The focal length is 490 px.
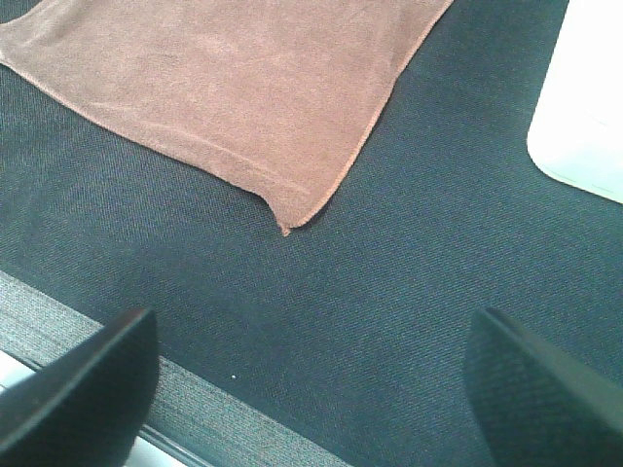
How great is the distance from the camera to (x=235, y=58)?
0.428m

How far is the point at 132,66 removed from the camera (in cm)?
42.4

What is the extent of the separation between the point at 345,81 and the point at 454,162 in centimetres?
11.7

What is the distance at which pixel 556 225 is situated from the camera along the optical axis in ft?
1.180

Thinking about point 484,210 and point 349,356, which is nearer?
point 349,356

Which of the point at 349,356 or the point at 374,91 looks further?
the point at 374,91

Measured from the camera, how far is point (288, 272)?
13.64 inches

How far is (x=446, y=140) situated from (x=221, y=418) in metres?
0.263

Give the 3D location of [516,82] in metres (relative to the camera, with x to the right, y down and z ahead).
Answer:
(0.173, -0.114, 0.414)

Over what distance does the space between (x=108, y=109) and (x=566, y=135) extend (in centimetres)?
34.9

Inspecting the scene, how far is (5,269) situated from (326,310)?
0.231 m

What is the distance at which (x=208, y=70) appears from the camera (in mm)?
422

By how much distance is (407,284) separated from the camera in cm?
34.2

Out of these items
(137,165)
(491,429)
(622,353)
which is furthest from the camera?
(137,165)

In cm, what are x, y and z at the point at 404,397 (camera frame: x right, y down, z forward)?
(5.9, 11.5, 31.1)

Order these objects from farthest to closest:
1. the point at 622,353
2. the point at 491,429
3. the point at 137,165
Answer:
the point at 137,165 → the point at 622,353 → the point at 491,429

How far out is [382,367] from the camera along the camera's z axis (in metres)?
0.319

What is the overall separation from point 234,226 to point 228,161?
0.055 m

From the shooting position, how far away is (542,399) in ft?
0.281

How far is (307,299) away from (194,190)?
0.123 m

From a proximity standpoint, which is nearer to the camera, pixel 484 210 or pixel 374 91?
pixel 484 210

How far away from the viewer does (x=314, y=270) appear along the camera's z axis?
0.347 meters

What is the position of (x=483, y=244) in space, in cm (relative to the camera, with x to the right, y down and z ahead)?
(12.4, 2.0, 35.4)
